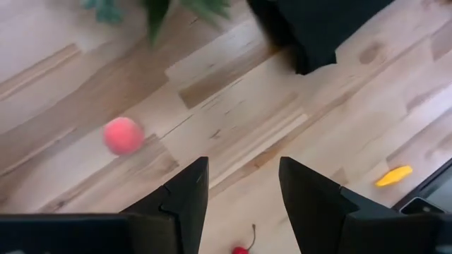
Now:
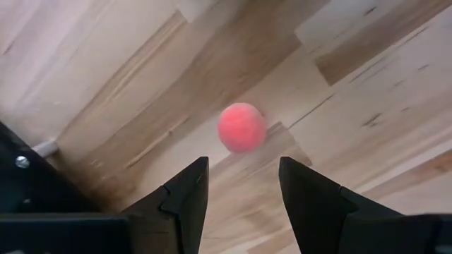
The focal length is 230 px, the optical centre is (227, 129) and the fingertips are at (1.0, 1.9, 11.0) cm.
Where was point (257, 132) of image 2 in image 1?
[137, 141]
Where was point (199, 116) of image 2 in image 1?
[86, 128]
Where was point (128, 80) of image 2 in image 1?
[16, 91]
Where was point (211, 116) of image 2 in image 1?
[97, 127]
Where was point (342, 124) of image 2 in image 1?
[197, 136]
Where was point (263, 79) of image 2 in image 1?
[141, 101]
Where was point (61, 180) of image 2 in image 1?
out of view
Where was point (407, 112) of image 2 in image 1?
[235, 129]
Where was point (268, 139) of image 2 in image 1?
[146, 146]
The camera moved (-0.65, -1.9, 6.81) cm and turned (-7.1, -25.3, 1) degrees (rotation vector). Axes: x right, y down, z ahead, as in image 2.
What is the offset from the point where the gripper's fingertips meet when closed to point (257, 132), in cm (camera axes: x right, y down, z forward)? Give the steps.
Same point in image 1: (137, 141)
Lens distortion: small
Without the rotation = (137, 141) rotated by (7.1, 25.3, -1) degrees = (243, 113)
Parallax in y = 113 - 132 = -19 px
Pixels from centre = 113 - 129 = -16 px
Depth = (focal length · move down - pixels from centre · move ahead) / parallax = (230 · (-1.9) - (-16) · 6.81) / (-19) = (-437 - (-108.96)) / (-19) = -328.04 / (-19) = 17.3 cm
Right of the camera = (x - centre x) · depth / focal length = (257 - 227) · 17.3 / 230 = 2.3 cm
Down from the camera = (y - centre y) · depth / focal length = (132 - 129) · 17.3 / 230 = 0.2 cm
From the fingertips = (right, down, depth) - fingertips = (2.3, 0.2, 17.3) - (1.0, 1.9, 11.0) = (1.3, -1.7, 6.3) cm
Would closing now pinch that exact spot? no
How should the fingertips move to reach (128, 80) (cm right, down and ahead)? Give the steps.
Same point in image 1: (16, 91)
Lens distortion: small, but the shift is too small to rely on once the turn is undone
Depth ≈ 16.6 cm
Right of the camera = (x - centre x) · depth / focal length = (128 - 227) · 16.6 / 230 = -7.1 cm
Down from the camera = (y - centre y) · depth / focal length = (80 - 129) · 16.6 / 230 = -3.5 cm
From the fingertips = (right, down, depth) - fingertips = (-7.1, -3.5, 16.6) - (1.0, 1.9, 11.0) = (-8.1, -5.4, 5.6) cm
Would closing now pinch that exact spot? no
